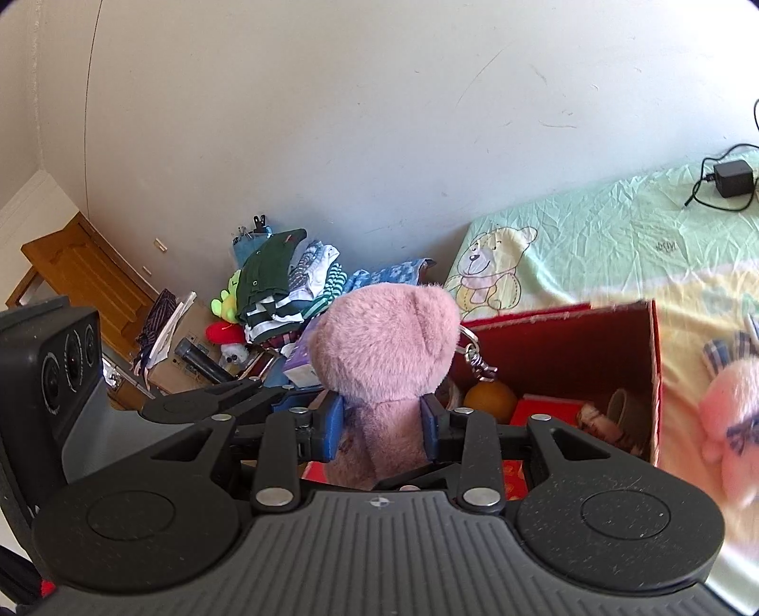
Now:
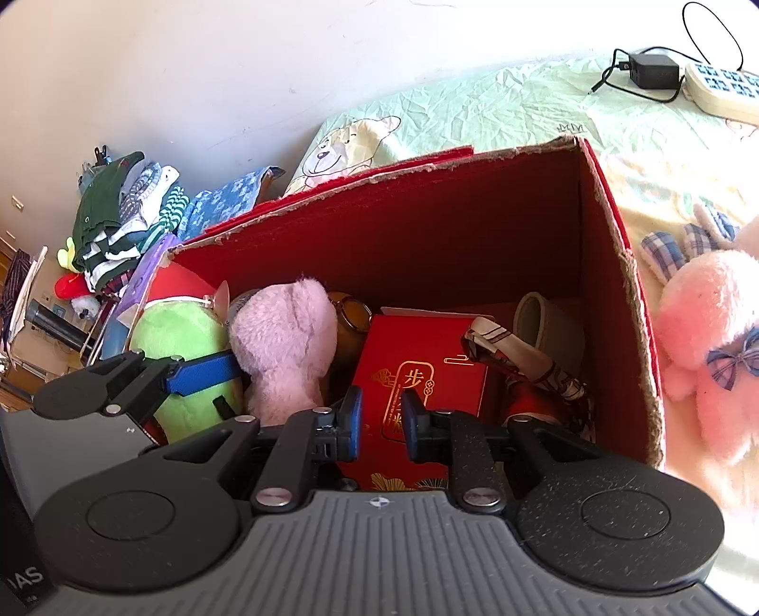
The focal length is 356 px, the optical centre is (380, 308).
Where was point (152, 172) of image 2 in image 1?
[316, 249]
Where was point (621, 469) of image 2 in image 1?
on the gripper
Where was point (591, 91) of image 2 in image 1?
[684, 206]
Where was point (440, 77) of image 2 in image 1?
[567, 189]
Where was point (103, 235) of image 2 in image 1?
[271, 299]
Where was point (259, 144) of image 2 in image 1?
[413, 235]
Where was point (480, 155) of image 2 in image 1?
[594, 310]
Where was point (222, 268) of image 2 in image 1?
hidden
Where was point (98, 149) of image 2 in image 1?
[258, 218]
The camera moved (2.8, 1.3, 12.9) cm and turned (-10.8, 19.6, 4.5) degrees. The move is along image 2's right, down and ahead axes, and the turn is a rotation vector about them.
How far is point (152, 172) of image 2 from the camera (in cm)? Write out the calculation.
In image 1: (316, 249)
Lens distortion: too large to triangulate
Depth ≈ 59.3 cm
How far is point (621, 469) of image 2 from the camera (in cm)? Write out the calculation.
In image 1: it moves with the camera, so can't triangulate
Depth ≈ 5.7 cm
